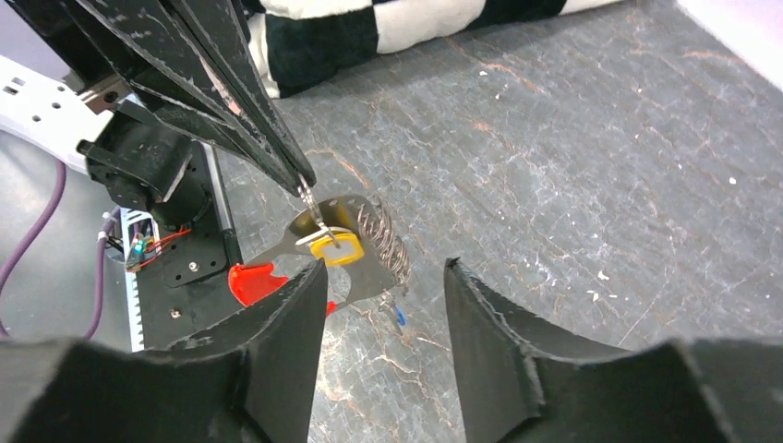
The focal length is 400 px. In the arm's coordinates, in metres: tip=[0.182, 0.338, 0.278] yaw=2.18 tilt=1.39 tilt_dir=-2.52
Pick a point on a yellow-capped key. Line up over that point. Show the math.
Yellow-capped key: at (341, 256)
Where the gripper would land: (406, 373)
Error right in the picture ≈ -0.023 m
Error up in the picture ≈ 0.017 m
Picture right, in the arm's axes = (cos(yaw), sin(yaw)) = (cos(2.18), sin(2.18)) = (-0.572, 0.820)
Picture up, in the arm's axes = (-sin(yaw), cos(yaw)) = (-0.820, -0.572)
Move = error right × picture right + error up × picture up = -0.023 × (-0.572, 0.820) + 0.017 × (-0.820, -0.572) = (-0.001, -0.029) m
Target = tip + move = (0.182, 0.338) + (-0.001, -0.029) = (0.181, 0.309) m
Distance to move = √((-0.001)² + (-0.029)²) = 0.029 m
Already lined up (within 0.02 m)? 0.029 ≥ 0.02, so no
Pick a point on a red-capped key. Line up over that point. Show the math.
Red-capped key: at (254, 283)
Where the gripper would land: (406, 373)
Error right in the picture ≈ -0.069 m
Error up in the picture ≈ 0.010 m
Picture right, in the arm's axes = (cos(yaw), sin(yaw)) = (cos(2.18), sin(2.18)) = (-0.572, 0.820)
Picture up, in the arm's axes = (-sin(yaw), cos(yaw)) = (-0.820, -0.572)
Move = error right × picture right + error up × picture up = -0.069 × (-0.572, 0.820) + 0.010 × (-0.820, -0.572) = (0.031, -0.062) m
Target = tip + move = (0.182, 0.338) + (0.031, -0.062) = (0.213, 0.276) m
Distance to move = √(0.031² + (-0.062)²) = 0.069 m
Already lined up (within 0.02 m)? 0.069 ≥ 0.02, so no
